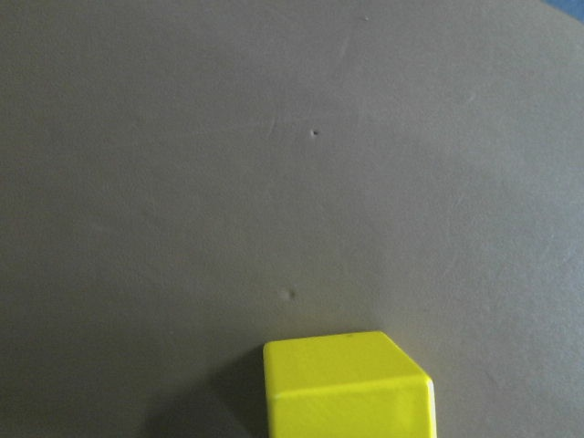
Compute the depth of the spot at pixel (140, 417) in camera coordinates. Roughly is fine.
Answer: Maybe 17 cm.
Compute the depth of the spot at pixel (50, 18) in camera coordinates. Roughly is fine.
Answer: Maybe 16 cm.
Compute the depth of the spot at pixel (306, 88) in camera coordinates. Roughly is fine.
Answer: Maybe 17 cm.
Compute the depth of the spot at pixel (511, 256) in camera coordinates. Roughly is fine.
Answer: Maybe 18 cm.
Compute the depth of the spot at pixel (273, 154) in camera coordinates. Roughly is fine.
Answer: Maybe 17 cm.
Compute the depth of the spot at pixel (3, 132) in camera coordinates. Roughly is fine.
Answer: Maybe 16 cm.
